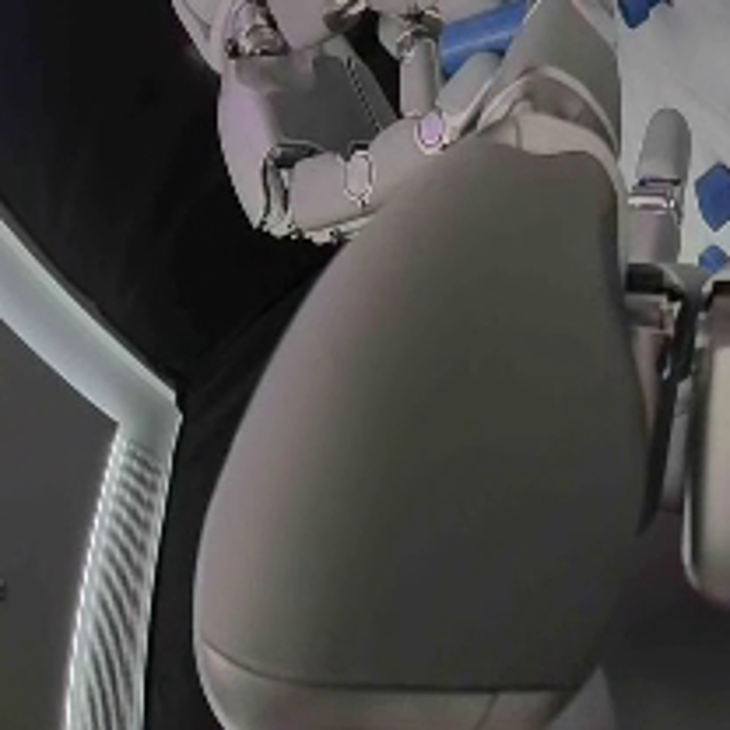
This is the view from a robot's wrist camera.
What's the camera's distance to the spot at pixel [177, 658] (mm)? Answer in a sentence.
From the viewpoint of this photo, the spot at pixel [177, 658] is 1290 mm away.
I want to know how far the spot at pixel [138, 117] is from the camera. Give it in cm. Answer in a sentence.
The depth of the spot at pixel [138, 117] is 110.5 cm.
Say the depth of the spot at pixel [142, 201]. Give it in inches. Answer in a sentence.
Along the camera's viewing axis, the spot at pixel [142, 201] is 50.1 in out.
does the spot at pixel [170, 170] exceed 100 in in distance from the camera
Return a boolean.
False
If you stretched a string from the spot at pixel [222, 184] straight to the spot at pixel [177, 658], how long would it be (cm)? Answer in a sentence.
The actual distance between the spot at pixel [222, 184] and the spot at pixel [177, 658] is close to 102.2 cm.
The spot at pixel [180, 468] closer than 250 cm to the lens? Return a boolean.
True
